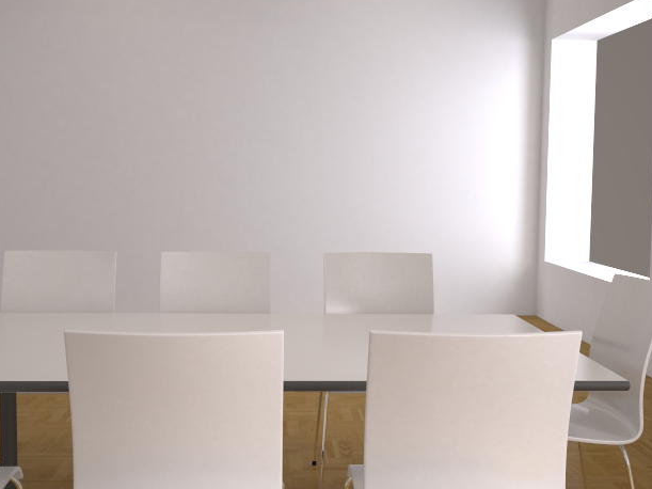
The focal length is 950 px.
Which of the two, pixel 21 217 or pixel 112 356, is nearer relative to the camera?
pixel 112 356

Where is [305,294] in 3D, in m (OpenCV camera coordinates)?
(-0.18, 0.45, 8.53)

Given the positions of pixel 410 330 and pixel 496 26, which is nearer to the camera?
pixel 410 330

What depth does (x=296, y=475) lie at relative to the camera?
3.97 m

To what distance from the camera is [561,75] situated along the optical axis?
828cm

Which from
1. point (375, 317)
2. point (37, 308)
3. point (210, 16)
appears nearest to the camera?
point (375, 317)

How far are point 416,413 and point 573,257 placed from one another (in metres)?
6.59

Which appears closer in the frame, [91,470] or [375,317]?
[91,470]

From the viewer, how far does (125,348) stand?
79.4 inches

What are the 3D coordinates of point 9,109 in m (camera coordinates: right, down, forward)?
(-2.76, -1.18, 8.25)

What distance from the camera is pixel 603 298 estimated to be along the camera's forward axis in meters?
6.91

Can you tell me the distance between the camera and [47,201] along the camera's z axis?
8326 millimetres

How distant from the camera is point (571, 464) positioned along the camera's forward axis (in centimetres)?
417

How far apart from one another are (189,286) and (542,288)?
16.7 ft

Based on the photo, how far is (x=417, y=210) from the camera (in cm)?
852

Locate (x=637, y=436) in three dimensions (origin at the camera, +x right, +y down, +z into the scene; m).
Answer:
(0.96, 0.59, 2.92)

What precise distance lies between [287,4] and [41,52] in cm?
218

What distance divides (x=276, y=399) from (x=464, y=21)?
686 cm

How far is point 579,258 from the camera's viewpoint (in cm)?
841

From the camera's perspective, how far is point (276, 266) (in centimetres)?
849

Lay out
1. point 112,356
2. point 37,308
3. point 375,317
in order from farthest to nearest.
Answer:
point 37,308 > point 375,317 > point 112,356

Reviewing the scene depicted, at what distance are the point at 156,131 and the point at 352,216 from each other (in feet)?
6.20

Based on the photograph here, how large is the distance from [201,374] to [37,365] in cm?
80
